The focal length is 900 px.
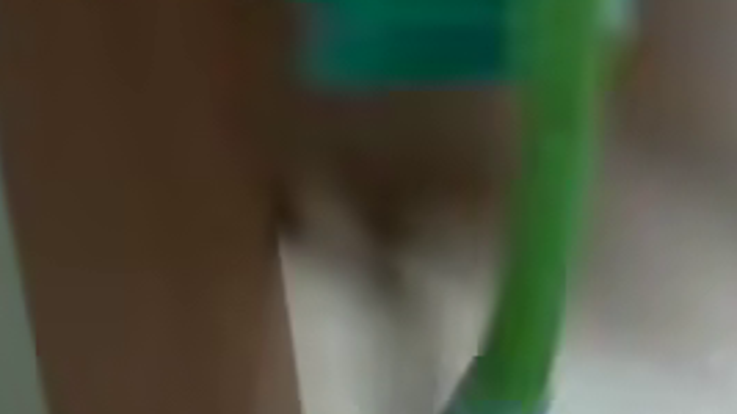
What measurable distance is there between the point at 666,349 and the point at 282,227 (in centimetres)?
6.2

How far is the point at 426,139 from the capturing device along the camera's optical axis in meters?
0.13

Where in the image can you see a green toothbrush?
(545, 241)

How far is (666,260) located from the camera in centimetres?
13.4

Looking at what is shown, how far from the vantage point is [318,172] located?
136mm

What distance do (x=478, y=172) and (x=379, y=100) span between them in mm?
18

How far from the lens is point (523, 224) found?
0.437 ft

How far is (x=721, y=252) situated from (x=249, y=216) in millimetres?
70

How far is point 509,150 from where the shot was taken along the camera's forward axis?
0.434ft

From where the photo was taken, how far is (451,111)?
0.13m

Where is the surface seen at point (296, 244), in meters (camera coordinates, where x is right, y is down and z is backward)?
(-0.011, 0.006, -0.138)

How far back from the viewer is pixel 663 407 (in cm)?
13.7

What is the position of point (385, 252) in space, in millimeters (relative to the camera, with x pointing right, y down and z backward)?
(3, 7, -137)

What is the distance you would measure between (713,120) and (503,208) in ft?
0.11

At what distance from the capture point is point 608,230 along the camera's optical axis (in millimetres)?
134
